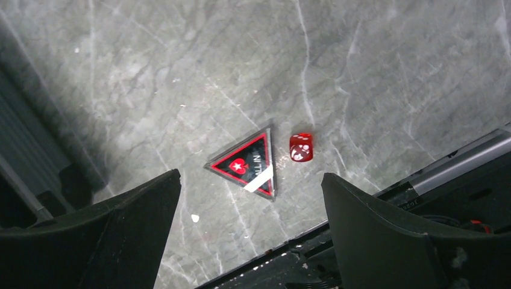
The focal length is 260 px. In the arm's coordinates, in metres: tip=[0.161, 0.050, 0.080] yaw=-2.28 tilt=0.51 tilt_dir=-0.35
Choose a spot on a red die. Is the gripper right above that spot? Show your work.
Red die: pixel (300, 141)
Going straight down, the gripper lands at: (269, 135)
Offset right in the picture ≈ 0.025 m
Offset up in the picture ≈ -0.001 m
Picture right, in the arm's axes = (cos(yaw), sin(yaw)) = (cos(-2.28), sin(-2.28)) = (-0.651, -0.759)
Picture up, in the arm's axes = (-sin(yaw), cos(yaw)) = (0.759, -0.651)
Move = offset right × picture right + offset up × picture up = 0.025 × (-0.651, -0.759) + (-0.001) × (0.759, -0.651) = (-0.017, -0.018) m
New position = tip + move = (0.161, 0.050) + (-0.017, -0.018) = (0.144, 0.032) m
Length of the move = √((-0.017)² + (-0.018)²) = 0.025 m
Lined up (within 0.02 m)? 0.025 ≥ 0.02, so no
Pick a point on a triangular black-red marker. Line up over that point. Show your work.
Triangular black-red marker: pixel (243, 164)
Going straight down, the gripper lands at: (269, 135)
Offset right in the picture ≈ -0.021 m
Offset up in the picture ≈ -0.027 m
Picture right, in the arm's axes = (cos(yaw), sin(yaw)) = (cos(-2.28), sin(-2.28)) = (-0.651, -0.759)
Picture up, in the arm's axes = (-sin(yaw), cos(yaw)) = (0.759, -0.651)
Move = offset right × picture right + offset up × picture up = -0.021 × (-0.651, -0.759) + (-0.027) × (0.759, -0.651) = (-0.007, 0.034) m
New position = tip + move = (0.161, 0.050) + (-0.007, 0.034) = (0.154, 0.084) m
Length of the move = √((-0.007)² + 0.034²) = 0.035 m
Lined up before moving (within 0.02 m)? 0.035 ≥ 0.02, so no
